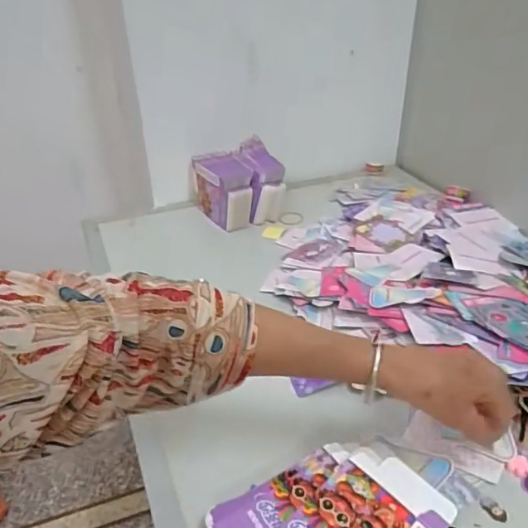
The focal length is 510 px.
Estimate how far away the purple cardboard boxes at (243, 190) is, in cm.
87.5
